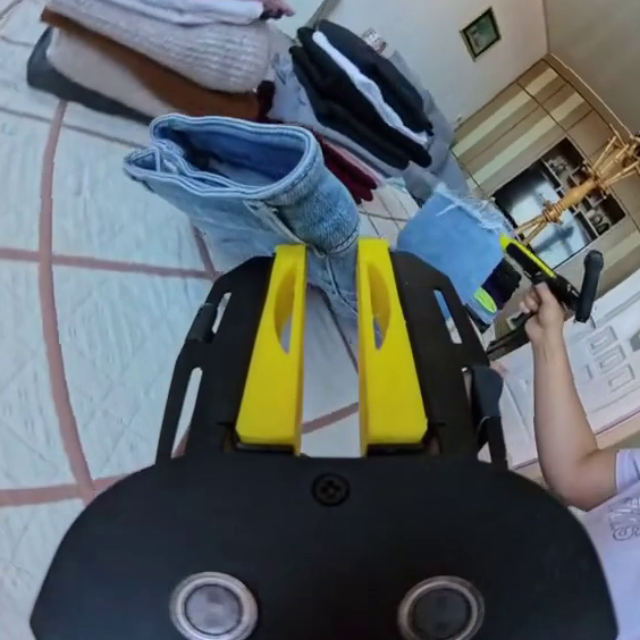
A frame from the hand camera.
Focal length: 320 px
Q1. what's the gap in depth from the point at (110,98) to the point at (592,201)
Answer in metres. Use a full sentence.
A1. Along the viewing axis, the point at (592,201) lies beyond the point at (110,98) by 2.895 metres.

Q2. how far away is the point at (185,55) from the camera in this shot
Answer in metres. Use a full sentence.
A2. The point at (185,55) sits 0.306 metres from the camera.

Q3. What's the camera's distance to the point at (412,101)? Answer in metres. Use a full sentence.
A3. The point at (412,101) sits 0.576 metres from the camera.

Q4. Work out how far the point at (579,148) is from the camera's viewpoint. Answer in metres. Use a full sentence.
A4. The depth of the point at (579,148) is 2.944 metres.

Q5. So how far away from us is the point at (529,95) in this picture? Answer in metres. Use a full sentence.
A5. The z-distance from the camera to the point at (529,95) is 3.112 metres.

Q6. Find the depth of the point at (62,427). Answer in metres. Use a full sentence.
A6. The point at (62,427) appears at a camera distance of 0.204 metres.

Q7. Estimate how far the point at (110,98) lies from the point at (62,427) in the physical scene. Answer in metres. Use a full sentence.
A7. The segment joining the point at (62,427) and the point at (110,98) has a length of 0.442 metres.

